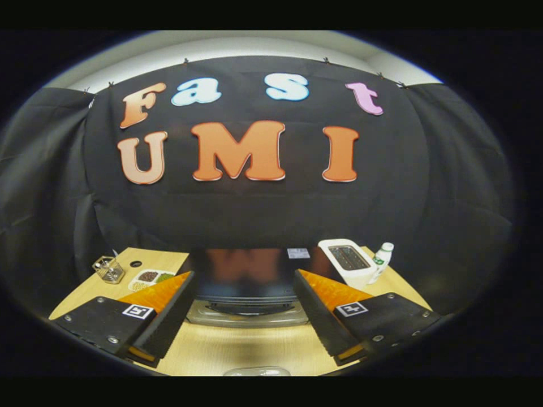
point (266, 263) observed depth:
41.2 cm.
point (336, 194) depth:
81.4 cm.
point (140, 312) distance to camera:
6.0 cm.
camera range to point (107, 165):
71.5 cm.
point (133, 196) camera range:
79.8 cm.
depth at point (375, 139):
73.7 cm.
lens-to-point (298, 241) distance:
88.0 cm.
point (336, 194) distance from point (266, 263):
55.1 cm.
